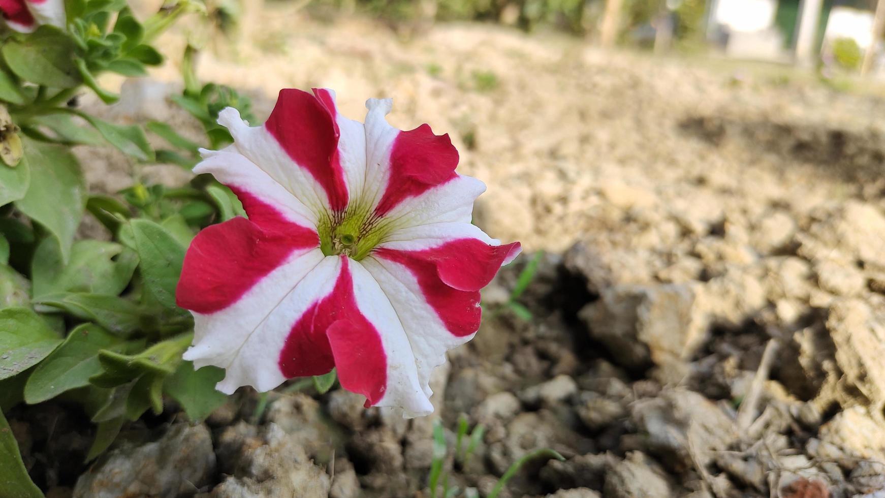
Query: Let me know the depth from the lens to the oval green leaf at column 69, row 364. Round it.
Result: Around 19 cm
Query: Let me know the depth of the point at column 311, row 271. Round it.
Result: Around 17 cm
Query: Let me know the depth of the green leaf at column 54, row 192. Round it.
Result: Around 21 cm
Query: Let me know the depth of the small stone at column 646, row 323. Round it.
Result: Around 26 cm
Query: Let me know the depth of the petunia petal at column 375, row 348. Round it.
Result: Around 17 cm
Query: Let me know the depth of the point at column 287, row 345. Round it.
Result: Around 17 cm
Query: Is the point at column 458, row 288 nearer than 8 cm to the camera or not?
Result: No
